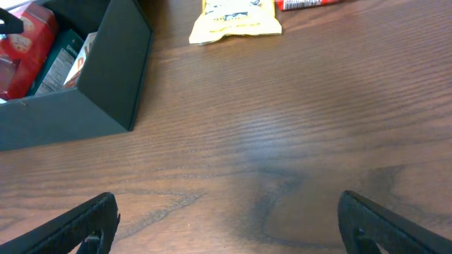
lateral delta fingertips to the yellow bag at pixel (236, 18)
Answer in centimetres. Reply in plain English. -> For the yellow bag at pixel (236, 18): 1.3 cm right.
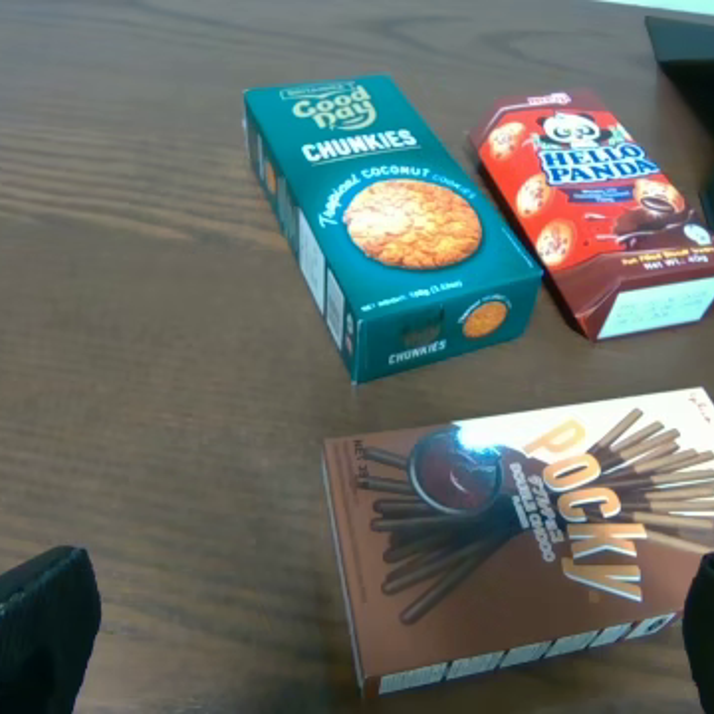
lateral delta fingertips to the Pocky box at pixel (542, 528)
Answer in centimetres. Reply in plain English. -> For the Pocky box at pixel (542, 528): 5.0 cm right.
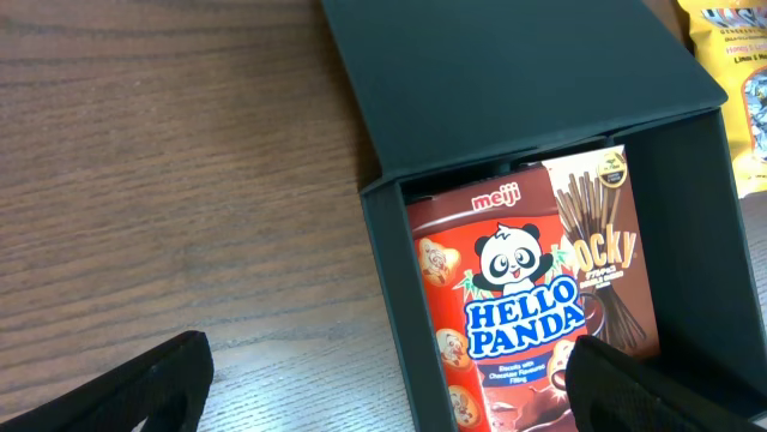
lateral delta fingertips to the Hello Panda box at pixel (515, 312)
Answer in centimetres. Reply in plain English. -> For the Hello Panda box at pixel (515, 312): 6.0 cm right.
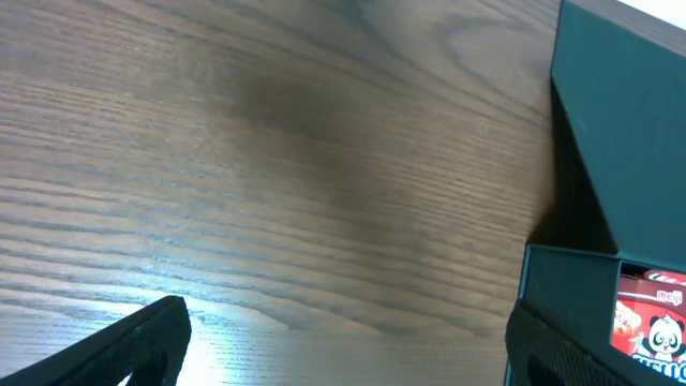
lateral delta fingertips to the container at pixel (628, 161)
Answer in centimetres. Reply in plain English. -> For the container at pixel (628, 161): 24.7 cm right.
